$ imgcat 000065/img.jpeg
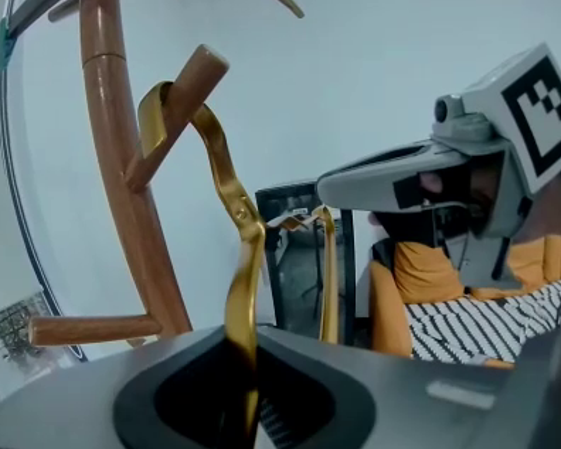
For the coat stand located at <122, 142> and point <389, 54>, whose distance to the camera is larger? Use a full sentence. Between the coat stand located at <122, 142> and point <389, 54>, the one lying at greater depth is point <389, 54>.
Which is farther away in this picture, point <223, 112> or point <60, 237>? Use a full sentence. For point <223, 112> versus point <60, 237>, the deeper object is point <223, 112>.
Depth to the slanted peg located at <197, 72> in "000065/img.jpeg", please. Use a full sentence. The slanted peg located at <197, 72> in "000065/img.jpeg" appears at a camera distance of 8.8 centimetres.
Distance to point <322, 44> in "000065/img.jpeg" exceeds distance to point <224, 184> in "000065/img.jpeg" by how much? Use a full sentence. From the camera, point <322, 44> in "000065/img.jpeg" is more distant than point <224, 184> in "000065/img.jpeg" by 92.1 centimetres.
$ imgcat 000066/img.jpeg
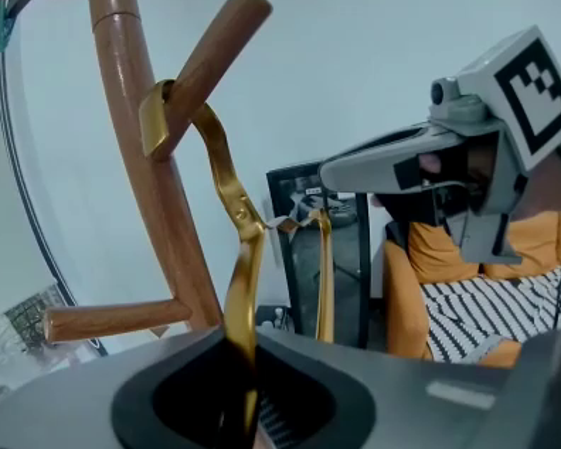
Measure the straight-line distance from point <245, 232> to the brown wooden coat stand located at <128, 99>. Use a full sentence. Taking depth into account, point <245, 232> and the brown wooden coat stand located at <128, 99> are 10.1 centimetres apart.
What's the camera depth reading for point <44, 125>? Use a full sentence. From the viewpoint of this photo, point <44, 125> is 31.8 centimetres away.
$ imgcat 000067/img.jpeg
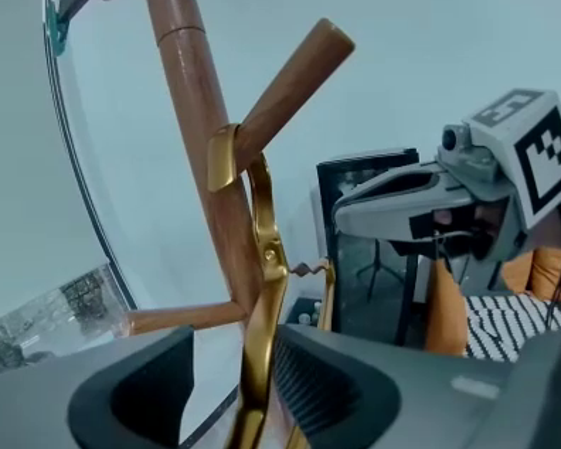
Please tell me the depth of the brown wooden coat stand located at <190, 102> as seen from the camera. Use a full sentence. The picture puts the brown wooden coat stand located at <190, 102> at a depth of 10.5 centimetres.
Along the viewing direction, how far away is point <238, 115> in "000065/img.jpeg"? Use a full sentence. Point <238, 115> in "000065/img.jpeg" sits 121.2 centimetres from the camera.
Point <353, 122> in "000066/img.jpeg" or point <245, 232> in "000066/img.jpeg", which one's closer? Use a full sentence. Comparing point <245, 232> in "000066/img.jpeg" and point <353, 122> in "000066/img.jpeg", the smaller distance from the camera belongs to point <245, 232> in "000066/img.jpeg".
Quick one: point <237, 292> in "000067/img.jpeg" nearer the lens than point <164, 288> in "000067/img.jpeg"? Yes
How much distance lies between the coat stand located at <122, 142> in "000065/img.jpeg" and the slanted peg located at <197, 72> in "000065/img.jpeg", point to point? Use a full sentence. The real-world distance between the coat stand located at <122, 142> in "000065/img.jpeg" and the slanted peg located at <197, 72> in "000065/img.jpeg" is approximately 6.5 centimetres.
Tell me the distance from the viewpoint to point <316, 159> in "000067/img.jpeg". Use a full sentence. Point <316, 159> in "000067/img.jpeg" appears at a camera distance of 126.0 centimetres.
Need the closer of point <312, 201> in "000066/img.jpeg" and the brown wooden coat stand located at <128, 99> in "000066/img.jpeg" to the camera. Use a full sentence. In the depth comparison of point <312, 201> in "000066/img.jpeg" and the brown wooden coat stand located at <128, 99> in "000066/img.jpeg", the closer one is the brown wooden coat stand located at <128, 99> in "000066/img.jpeg".
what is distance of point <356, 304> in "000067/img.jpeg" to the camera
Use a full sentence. The depth of point <356, 304> in "000067/img.jpeg" is 105.8 centimetres.
